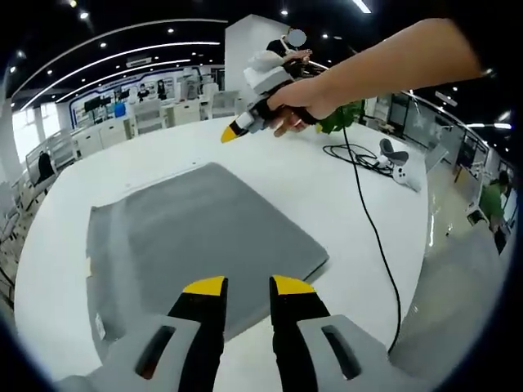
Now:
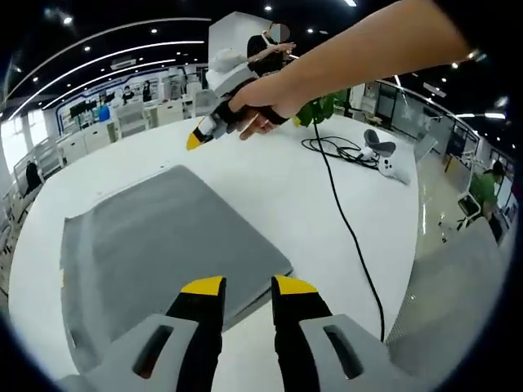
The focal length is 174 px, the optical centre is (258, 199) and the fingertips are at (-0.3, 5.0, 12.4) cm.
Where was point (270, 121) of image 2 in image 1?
[302, 121]
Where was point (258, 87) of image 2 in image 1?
[296, 89]
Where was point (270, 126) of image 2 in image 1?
[303, 126]
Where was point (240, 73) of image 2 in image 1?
[278, 75]
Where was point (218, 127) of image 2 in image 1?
[255, 123]
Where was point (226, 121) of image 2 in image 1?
[263, 117]
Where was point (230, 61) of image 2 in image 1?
[270, 62]
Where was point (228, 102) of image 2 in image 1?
[267, 100]
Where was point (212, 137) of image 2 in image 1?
[248, 131]
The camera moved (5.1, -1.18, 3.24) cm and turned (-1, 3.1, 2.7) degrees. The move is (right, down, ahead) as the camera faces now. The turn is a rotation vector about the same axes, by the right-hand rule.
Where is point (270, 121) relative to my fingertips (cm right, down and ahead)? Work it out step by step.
In image 1: (302, 121)
Lens distortion: too large to triangulate
Depth ≈ 26.6 cm
Right of the camera ≈ 2.0 cm
Down from the camera ≈ -13.0 cm
Offset = (right, down, depth) − fingertips = (2.0, -13.0, 26.6) − (-0.3, 5.0, 12.4) = (2.3, -18.0, 14.2) cm
Would the fingertips close on that exact spot? no
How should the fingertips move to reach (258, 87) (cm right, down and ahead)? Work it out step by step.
In image 1: (296, 89)
Lens distortion: too large to triangulate
Depth ≈ 19.7 cm
Right of the camera ≈ 0.1 cm
Down from the camera ≈ -14.9 cm
Offset = (right, down, depth) − fingertips = (0.1, -14.9, 19.7) − (-0.3, 5.0, 12.4) = (0.4, -19.9, 7.3) cm
Would the fingertips close on that exact spot? no
